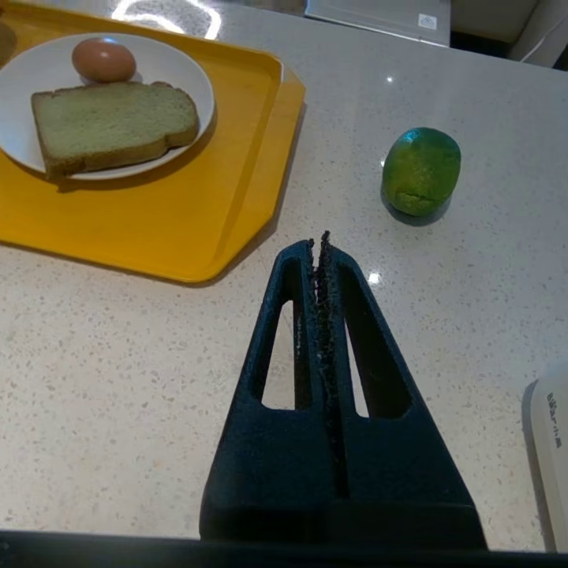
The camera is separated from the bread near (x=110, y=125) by 435 mm.
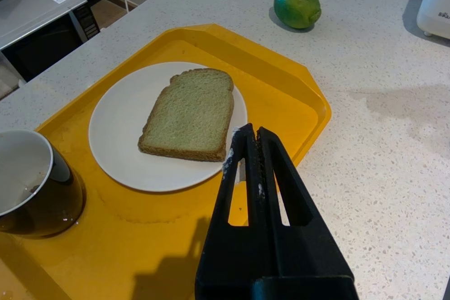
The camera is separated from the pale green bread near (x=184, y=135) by 351 mm.
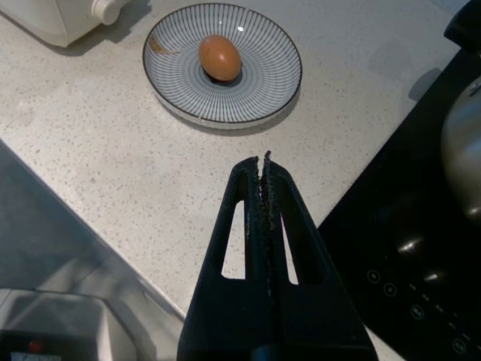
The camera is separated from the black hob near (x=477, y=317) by 330 mm.
